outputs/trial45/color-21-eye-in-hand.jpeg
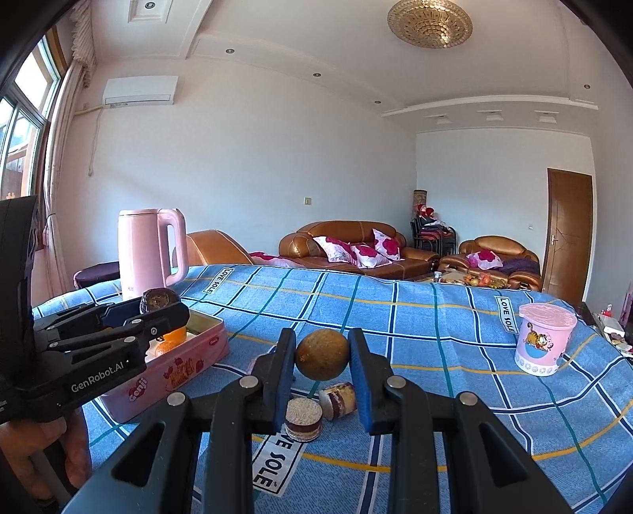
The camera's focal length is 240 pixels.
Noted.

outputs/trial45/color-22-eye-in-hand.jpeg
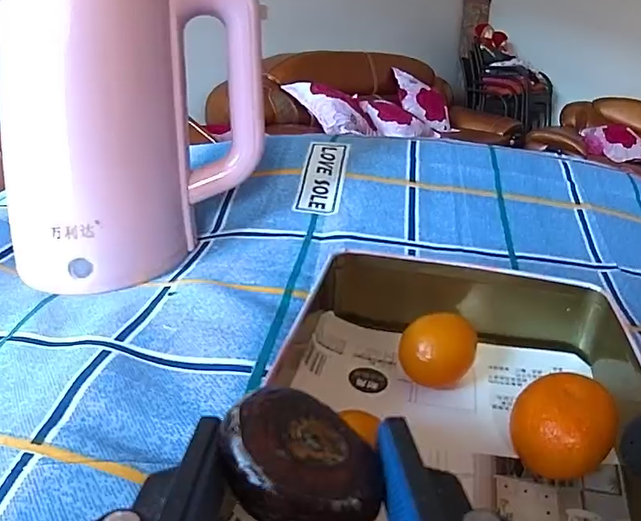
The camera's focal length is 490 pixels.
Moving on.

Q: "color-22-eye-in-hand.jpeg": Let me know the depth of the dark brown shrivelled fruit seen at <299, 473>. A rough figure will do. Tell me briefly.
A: Close to 4 in.
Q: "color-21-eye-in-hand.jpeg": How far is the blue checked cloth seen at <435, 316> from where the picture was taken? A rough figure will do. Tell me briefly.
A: Roughly 15 in from the viewpoint.
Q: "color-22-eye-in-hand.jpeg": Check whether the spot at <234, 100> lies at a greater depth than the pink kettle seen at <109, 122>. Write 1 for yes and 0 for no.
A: 1
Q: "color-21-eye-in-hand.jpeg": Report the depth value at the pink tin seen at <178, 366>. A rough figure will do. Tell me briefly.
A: 9 in.
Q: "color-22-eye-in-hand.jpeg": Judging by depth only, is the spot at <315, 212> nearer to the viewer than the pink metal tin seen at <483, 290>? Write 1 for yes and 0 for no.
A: 0
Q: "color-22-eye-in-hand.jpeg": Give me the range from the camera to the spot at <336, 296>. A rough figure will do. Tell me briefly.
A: Estimated at 10 in.
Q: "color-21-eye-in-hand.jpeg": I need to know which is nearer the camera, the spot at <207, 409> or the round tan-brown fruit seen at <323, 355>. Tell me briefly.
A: It's the spot at <207, 409>.
